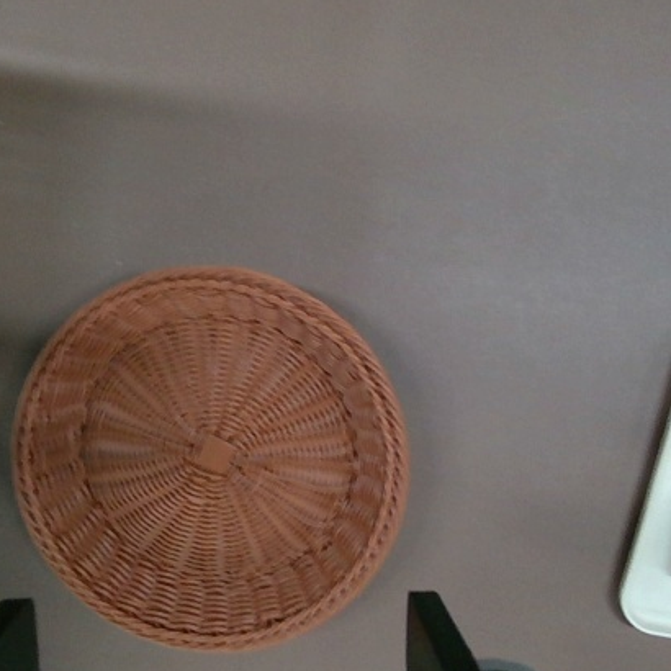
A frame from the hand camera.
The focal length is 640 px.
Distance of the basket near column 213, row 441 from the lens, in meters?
0.503 m.
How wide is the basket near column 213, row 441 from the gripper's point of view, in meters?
0.289 m.
